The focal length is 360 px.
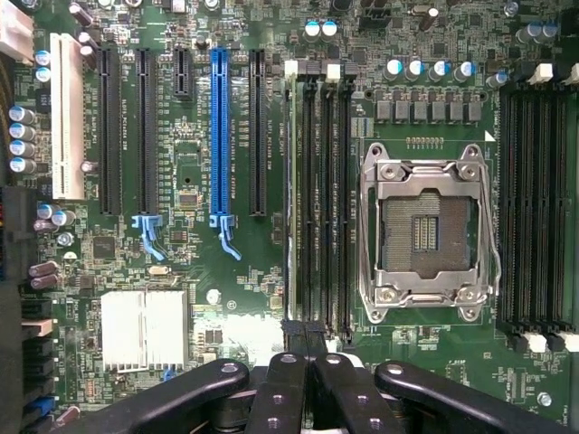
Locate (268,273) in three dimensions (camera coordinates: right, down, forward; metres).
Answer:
(-0.012, 0.030, 0.203)

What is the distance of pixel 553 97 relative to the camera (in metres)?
0.203

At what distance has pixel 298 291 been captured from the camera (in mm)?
202

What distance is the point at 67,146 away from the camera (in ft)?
0.607

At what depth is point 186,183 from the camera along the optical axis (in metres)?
0.201

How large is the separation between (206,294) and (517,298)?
0.180m

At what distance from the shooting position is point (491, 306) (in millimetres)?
208

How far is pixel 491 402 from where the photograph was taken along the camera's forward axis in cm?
8.4

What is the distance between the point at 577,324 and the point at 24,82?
34.5 cm

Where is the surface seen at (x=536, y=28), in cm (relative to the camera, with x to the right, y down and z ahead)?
(13.9, -10.9, 19.8)

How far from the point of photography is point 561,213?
0.205 metres

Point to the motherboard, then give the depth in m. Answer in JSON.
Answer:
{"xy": [234, 298], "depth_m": 0.203}

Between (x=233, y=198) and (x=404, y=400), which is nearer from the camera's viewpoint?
(x=404, y=400)

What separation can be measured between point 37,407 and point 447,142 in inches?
10.71

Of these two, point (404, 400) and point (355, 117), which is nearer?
point (404, 400)

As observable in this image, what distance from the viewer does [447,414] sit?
0.086m

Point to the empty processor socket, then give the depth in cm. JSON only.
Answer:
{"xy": [428, 232], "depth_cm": 20.3}

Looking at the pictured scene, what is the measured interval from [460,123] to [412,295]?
10.3 cm

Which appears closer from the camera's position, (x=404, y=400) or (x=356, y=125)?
(x=404, y=400)
